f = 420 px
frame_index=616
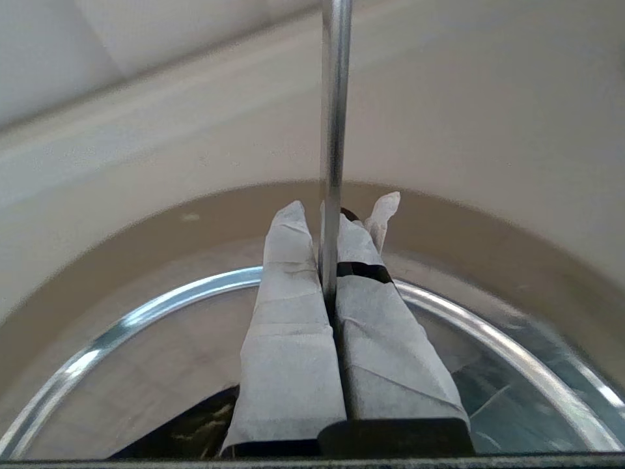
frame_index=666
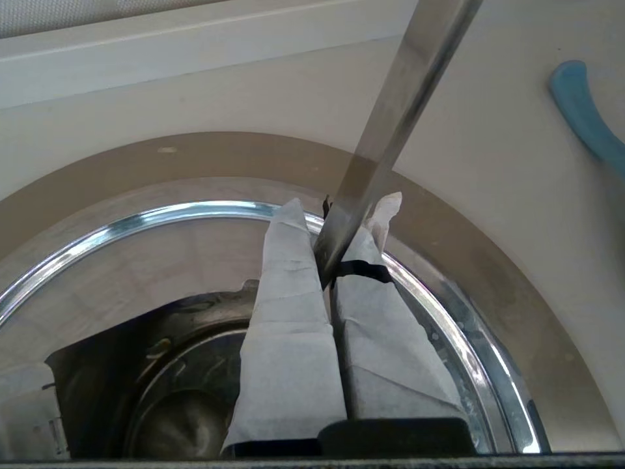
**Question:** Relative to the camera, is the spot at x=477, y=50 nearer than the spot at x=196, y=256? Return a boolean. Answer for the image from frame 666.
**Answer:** False

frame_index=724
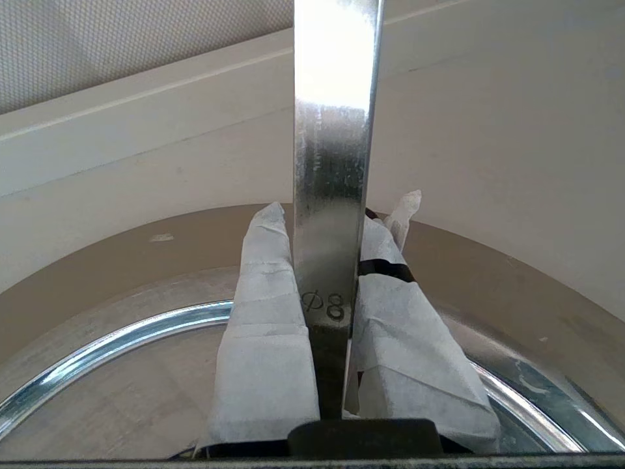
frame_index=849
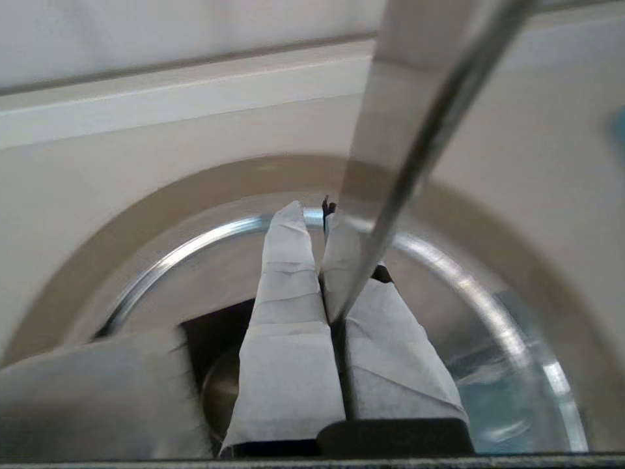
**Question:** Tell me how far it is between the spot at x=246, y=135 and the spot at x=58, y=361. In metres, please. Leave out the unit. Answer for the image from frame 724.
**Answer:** 0.122

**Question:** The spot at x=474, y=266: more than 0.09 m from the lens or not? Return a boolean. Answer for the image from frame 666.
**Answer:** True

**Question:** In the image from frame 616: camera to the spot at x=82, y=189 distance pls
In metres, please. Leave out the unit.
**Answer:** 0.209

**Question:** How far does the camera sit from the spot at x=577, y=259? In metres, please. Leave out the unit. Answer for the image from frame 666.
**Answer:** 0.209

